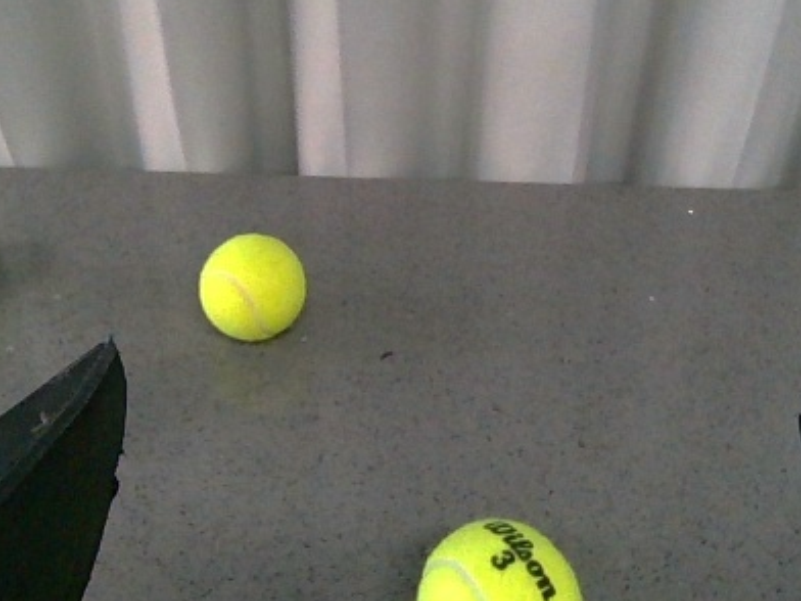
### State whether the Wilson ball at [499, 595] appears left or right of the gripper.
right

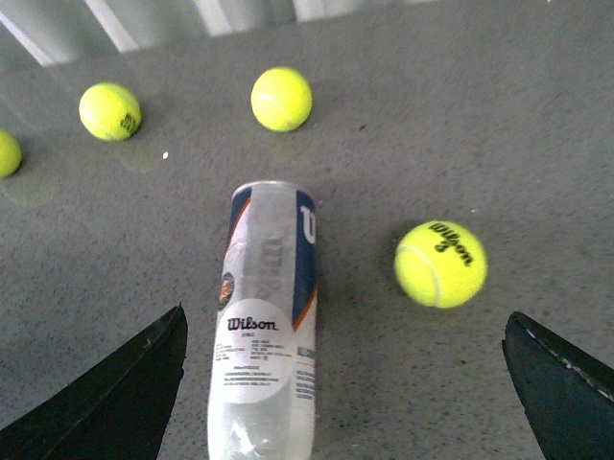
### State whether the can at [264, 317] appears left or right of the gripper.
left

